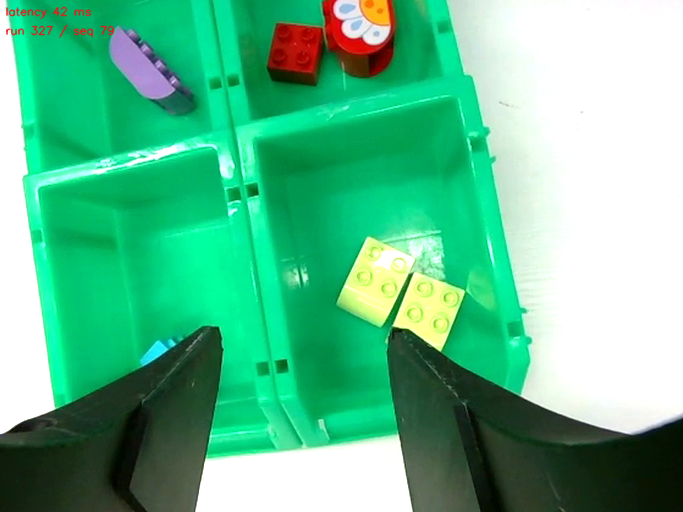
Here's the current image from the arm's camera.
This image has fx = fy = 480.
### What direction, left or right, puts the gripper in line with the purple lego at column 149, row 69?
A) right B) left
B) left

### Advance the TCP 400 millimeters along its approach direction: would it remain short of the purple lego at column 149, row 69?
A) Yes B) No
B) No

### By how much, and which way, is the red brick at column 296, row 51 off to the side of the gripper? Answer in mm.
left 6 millimeters

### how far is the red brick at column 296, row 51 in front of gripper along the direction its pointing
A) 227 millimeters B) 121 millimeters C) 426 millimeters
A) 227 millimeters

